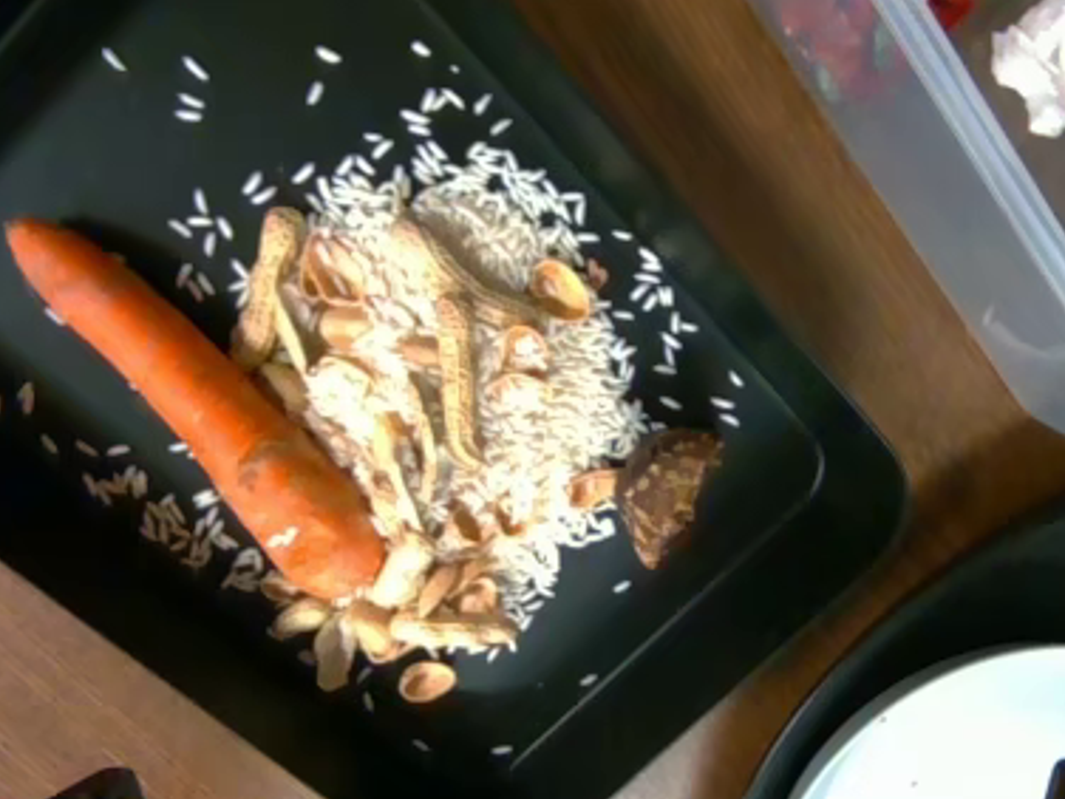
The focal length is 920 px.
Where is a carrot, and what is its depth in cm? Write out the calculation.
Position in the image: (290, 491)
Edges: (52, 225), (367, 585)
Size in pixels = sqrt((367 - 52)^2 + (585 - 225)^2) = 478 px
Real size: about 12.5 cm
Depth = focal length * real size / size in pixels = 920 * 12.5 / 478 = 24.1 cm
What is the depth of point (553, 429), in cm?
27.2
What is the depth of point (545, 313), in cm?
26.6
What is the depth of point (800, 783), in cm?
32.0
